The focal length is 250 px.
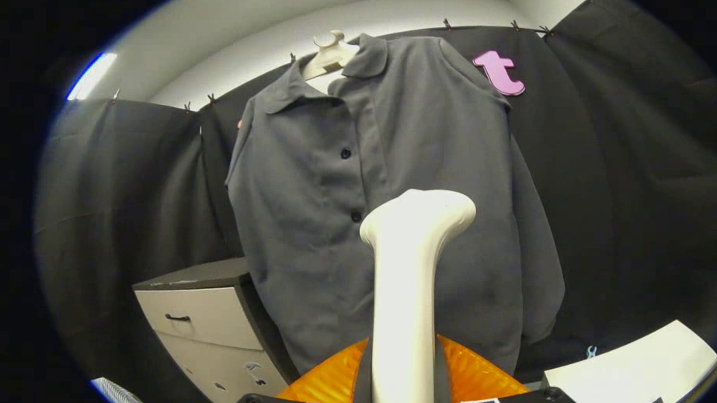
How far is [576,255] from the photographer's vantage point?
2.245ft

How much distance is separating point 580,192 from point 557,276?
0.710 metres

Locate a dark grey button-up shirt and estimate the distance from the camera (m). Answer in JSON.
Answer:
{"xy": [332, 202], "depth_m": 0.344}

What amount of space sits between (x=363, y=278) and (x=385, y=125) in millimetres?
236

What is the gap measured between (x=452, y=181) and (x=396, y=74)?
0.689 ft

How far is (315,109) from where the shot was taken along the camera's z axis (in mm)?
370

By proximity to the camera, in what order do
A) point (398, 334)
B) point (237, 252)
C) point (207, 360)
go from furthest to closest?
point (237, 252) → point (207, 360) → point (398, 334)

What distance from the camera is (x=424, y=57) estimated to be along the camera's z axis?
33.5cm

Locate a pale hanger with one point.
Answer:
(330, 55)

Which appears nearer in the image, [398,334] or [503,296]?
[398,334]

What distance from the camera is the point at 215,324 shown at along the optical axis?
418 mm

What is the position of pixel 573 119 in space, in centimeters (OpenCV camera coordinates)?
(82.4, -43.1, 70.0)

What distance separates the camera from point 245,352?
0.403 metres

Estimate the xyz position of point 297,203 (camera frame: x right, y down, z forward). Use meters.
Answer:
(-0.088, 0.002, 0.363)

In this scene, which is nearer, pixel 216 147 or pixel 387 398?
pixel 387 398

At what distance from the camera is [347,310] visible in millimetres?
321

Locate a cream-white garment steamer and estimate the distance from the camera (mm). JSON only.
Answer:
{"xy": [406, 311], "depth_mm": 109}

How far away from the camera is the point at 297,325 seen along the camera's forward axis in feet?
1.106

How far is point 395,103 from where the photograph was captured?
1.097 feet

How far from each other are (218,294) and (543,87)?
1299 millimetres
